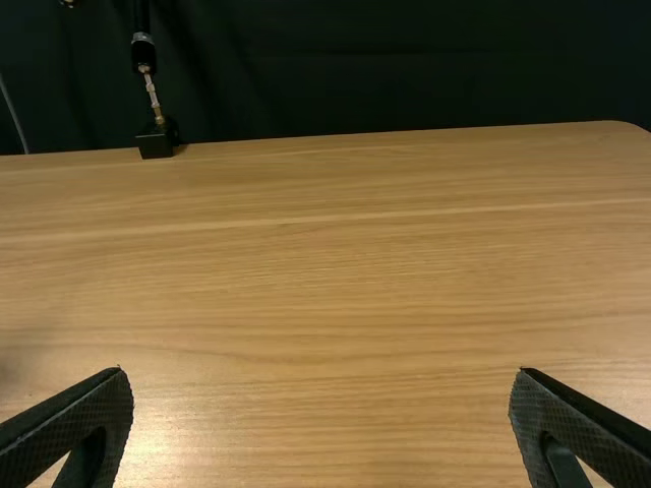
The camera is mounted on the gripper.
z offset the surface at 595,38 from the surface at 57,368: 31.0 centimeters
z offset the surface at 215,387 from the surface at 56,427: 19.0 centimeters
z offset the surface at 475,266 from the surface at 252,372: 7.5 centimeters
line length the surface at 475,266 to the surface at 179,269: 26.4 centimeters
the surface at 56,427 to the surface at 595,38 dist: 77.8 centimeters
